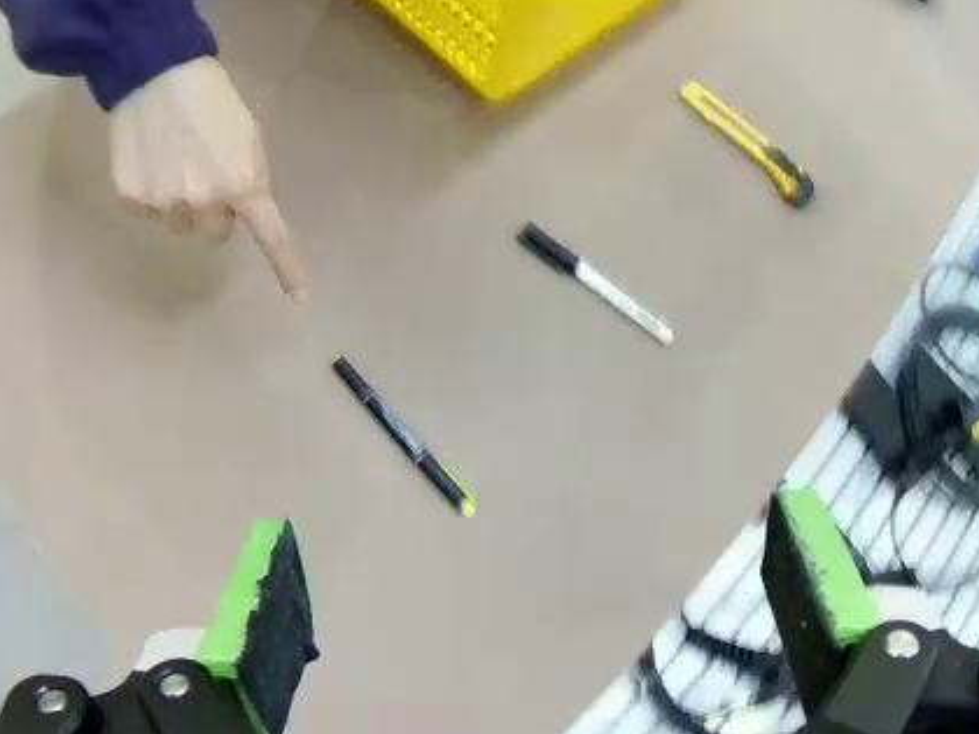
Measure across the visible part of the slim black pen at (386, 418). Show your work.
Actual span ≈ 13.2 cm
Endpoints: (333, 360), (471, 512)
Apparent span = √((471 − 333)² + (512 − 360)²) = 205 px
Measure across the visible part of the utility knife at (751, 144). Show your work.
Actual span ≈ 14.5 cm
Endpoints: (688, 83), (810, 202)
Apparent span = √((810 − 688)² + (202 − 83)²) = 170 px
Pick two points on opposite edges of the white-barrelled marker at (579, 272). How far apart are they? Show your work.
Actual span ≈ 13.6 cm
Endpoints: (520, 229), (673, 340)
Apparent span = √((673 − 520)² + (340 − 229)²) = 189 px
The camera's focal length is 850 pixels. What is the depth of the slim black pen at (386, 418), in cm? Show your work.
Distance from the camera = focal length × actual span ÷ apparent span = 850 × 13.2 ÷ 205 = 54.7 cm
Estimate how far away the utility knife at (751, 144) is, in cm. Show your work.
Distance from the camera = focal length × actual span ÷ apparent span = 850 × 14.5 ÷ 170 = 72.5 cm
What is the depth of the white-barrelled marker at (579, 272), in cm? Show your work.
Distance from the camera = focal length × actual span ÷ apparent span = 850 × 13.6 ÷ 189 = 61.2 cm
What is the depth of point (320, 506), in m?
0.51
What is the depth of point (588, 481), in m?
0.54
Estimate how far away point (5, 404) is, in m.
0.49
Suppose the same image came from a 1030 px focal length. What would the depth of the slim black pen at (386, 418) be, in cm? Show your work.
Distance from the camera = focal length × actual span ÷ apparent span = 1030 × 13.2 ÷ 205 = 66.3 cm
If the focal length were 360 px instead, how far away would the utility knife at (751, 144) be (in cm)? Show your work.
Distance from the camera = focal length × actual span ÷ apparent span = 360 × 14.5 ÷ 170 = 30.7 cm
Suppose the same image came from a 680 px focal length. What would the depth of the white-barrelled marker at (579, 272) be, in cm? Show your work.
Distance from the camera = focal length × actual span ÷ apparent span = 680 × 13.6 ÷ 189 = 48.9 cm
